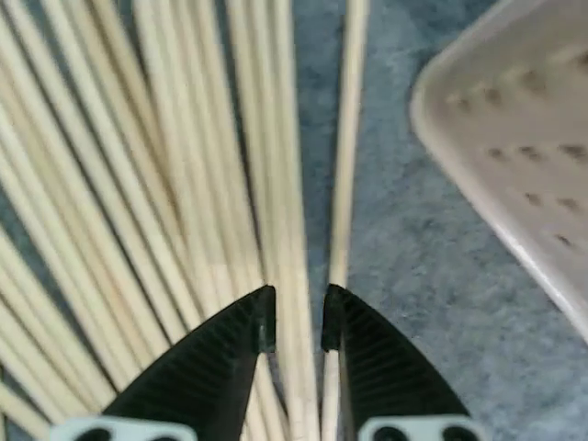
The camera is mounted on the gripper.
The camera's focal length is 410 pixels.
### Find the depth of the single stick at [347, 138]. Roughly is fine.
0.14 m

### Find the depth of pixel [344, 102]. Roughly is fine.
0.14 m

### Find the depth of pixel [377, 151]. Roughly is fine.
0.14 m

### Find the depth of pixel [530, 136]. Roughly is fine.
0.09 m

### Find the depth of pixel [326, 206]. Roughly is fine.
0.14 m

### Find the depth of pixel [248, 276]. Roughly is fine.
0.14 m

